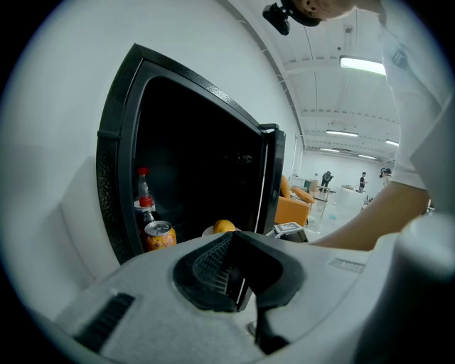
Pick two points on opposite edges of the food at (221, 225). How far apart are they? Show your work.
Physical span ≈ 6.2 cm
Endpoints: (213, 227), (233, 224)
Apparent span = sqrt((233 - 213)^2 + (227 - 224)^2) = 20 px
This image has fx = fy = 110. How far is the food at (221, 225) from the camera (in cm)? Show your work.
Depth = focal length * physical span / apparent span = 110 * 6.2 / 20 = 34.1 cm
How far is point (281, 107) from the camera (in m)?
1.690
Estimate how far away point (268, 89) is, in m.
1.183
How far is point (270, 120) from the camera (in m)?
1.335
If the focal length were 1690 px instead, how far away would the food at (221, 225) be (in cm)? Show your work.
Depth = focal length * physical span / apparent span = 1690 * 6.2 / 20 = 523.9 cm
